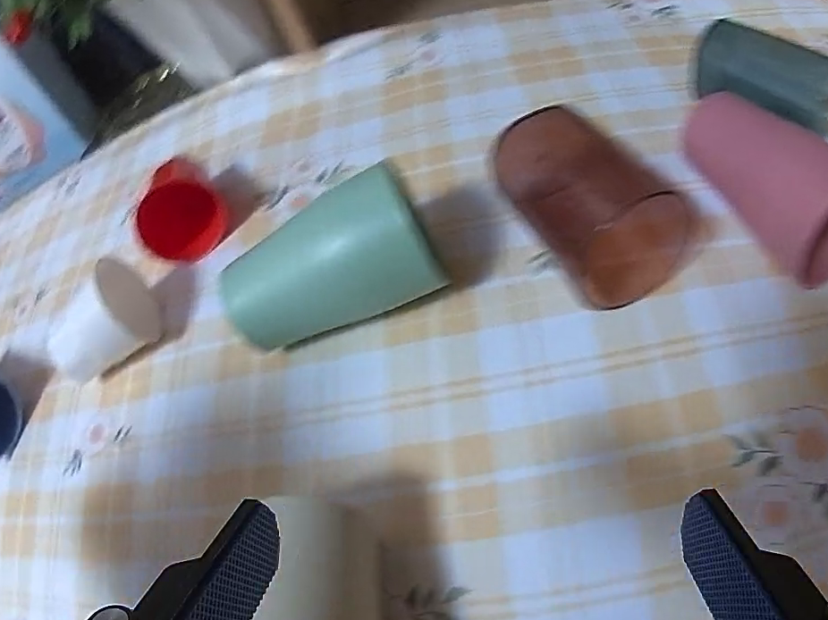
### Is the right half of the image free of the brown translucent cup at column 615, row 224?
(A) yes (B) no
B

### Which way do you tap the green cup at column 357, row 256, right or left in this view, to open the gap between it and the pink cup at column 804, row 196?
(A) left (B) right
A

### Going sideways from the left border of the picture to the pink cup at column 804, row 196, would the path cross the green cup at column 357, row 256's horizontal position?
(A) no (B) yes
B

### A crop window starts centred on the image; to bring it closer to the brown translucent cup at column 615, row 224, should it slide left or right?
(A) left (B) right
B

